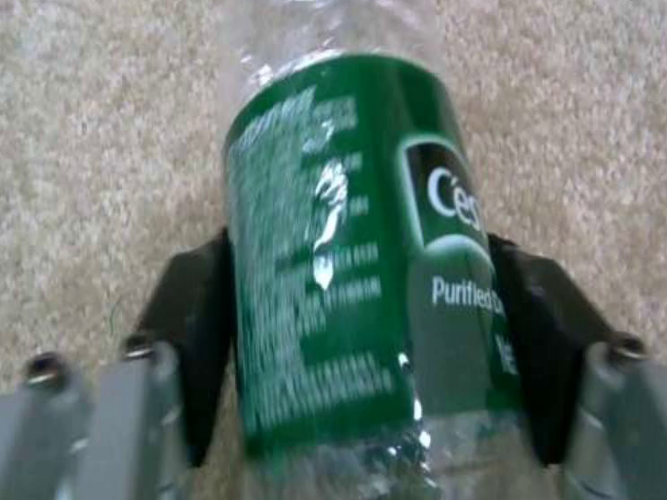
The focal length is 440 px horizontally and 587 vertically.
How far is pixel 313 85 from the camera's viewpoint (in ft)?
0.328

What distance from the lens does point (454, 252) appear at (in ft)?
0.305

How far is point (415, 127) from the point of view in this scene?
99 mm

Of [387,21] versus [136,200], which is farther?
[136,200]

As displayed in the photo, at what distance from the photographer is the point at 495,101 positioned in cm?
16.6

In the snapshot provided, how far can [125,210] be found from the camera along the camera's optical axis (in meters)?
0.143

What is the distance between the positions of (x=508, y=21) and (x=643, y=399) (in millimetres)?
138

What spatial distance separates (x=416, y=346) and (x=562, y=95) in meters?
0.123

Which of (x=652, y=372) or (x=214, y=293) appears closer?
(x=652, y=372)

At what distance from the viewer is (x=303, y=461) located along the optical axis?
8.4cm

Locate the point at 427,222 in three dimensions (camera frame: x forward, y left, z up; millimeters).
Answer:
(92, -20, 4)

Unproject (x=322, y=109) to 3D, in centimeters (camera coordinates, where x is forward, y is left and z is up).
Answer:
(9.8, 0.2, 2.4)

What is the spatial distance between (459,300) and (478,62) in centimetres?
10.6

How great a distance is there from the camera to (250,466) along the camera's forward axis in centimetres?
9.1

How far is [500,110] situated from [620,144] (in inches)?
1.74

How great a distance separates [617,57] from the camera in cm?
17.5

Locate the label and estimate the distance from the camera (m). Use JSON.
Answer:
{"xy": [353, 252], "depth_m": 0.089}

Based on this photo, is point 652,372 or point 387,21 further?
point 387,21
